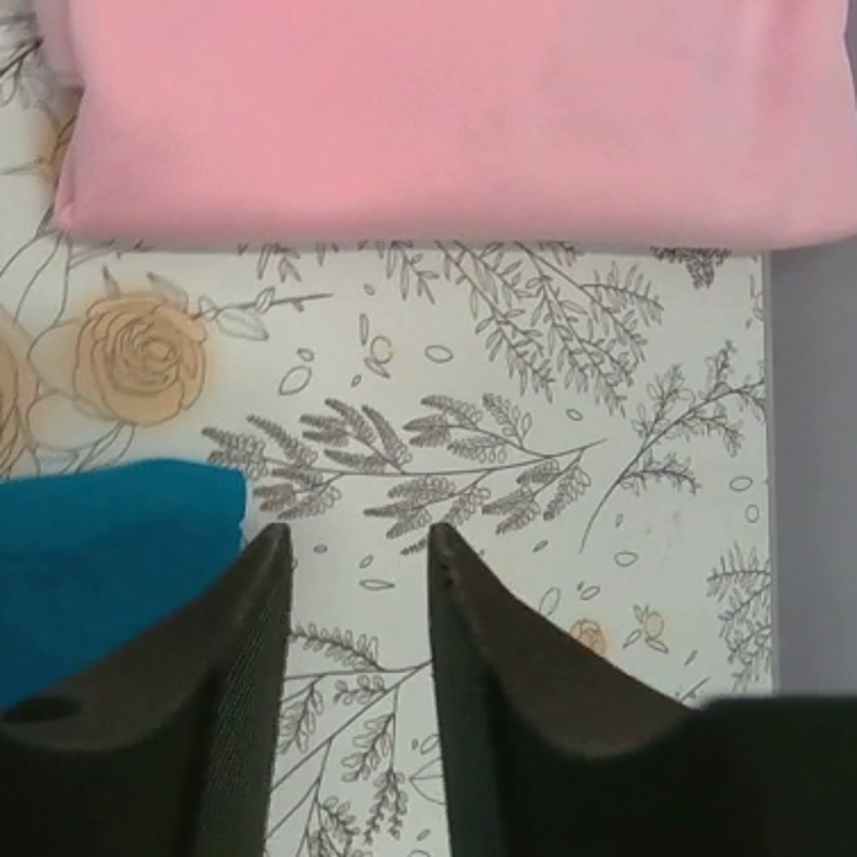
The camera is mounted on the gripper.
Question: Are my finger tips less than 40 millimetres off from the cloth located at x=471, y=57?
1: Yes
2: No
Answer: 2: No

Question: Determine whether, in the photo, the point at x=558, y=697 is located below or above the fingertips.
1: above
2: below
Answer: 2: below

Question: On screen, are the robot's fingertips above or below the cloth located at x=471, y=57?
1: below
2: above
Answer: 1: below

